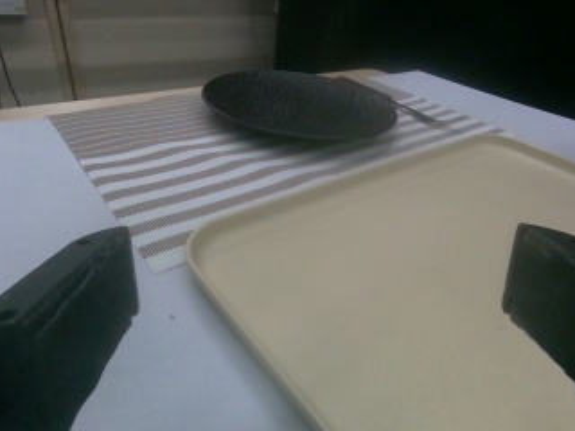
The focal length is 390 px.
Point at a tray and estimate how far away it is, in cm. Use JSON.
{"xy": [351, 273], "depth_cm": 22.8}
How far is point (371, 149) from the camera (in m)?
0.385
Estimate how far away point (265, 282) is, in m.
0.215
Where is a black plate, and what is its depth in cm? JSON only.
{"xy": [290, 103], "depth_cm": 45.0}
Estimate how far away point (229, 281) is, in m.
0.213
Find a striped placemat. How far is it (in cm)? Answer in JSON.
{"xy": [178, 167], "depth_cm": 31.7}
